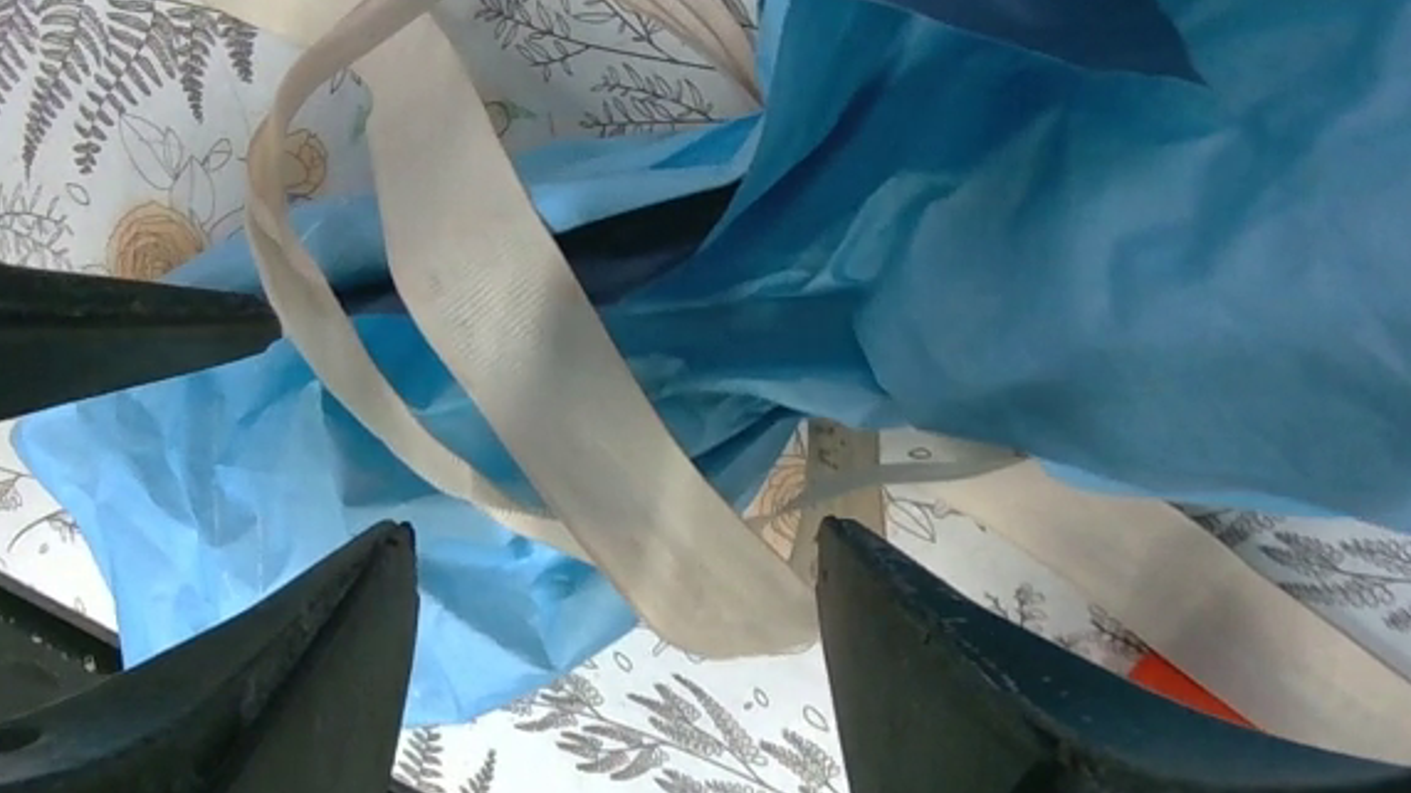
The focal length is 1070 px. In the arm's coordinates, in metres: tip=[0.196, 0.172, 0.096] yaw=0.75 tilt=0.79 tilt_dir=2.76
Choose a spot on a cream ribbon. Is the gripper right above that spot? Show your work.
Cream ribbon: at (636, 515)
Spot straight below the gripper: (650, 517)
Error right in the picture ≈ -0.002 m
Error up in the picture ≈ -0.001 m
Picture right, in the arm's axes = (cos(yaw), sin(yaw)) = (cos(0.75), sin(0.75)) = (0.732, 0.682)
Picture up, in the arm's axes = (-sin(yaw), cos(yaw)) = (-0.682, 0.732)
Move = error right × picture right + error up × picture up = -0.002 × (0.732, 0.682) + (-0.001) × (-0.682, 0.732) = (-0.001, -0.002) m
Goal = tip + move = (0.196, 0.172) + (-0.001, -0.002) = (0.195, 0.170) m
Length of the move = √((-0.001)² + (-0.002)²) = 0.002 m
Lined up (within 0.02 m)? 0.002 < 0.02, so yes
